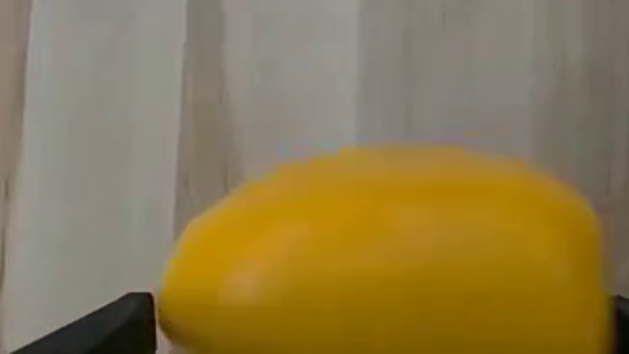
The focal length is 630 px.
**Question:** What's the depth of point (522, 193) in this frame, in centimeters? Digits only.
**Answer:** 9.7

**Question:** If I drew a straight line from point (522, 193) to point (487, 239), how long would it be, in centimeters? Digits only.
**Answer:** 1.2

**Question:** Depth comparison between point (487, 239) and point (43, 143): which is farther?
**Answer:** point (43, 143)

**Question:** What's the depth of point (560, 233) in this frame, in centimeters? Digits only.
**Answer:** 9.4

**Question:** Find the depth of point (131, 276). Give it in centimeters. Digits only.
**Answer:** 16.2

**Question:** How far is point (37, 312) from where the picture was taken, in centimeters? Digits only.
**Answer:** 16.3

**Question:** From this vantage point, how far off is point (289, 41), in centimeters? Digits only.
**Answer:** 16.6

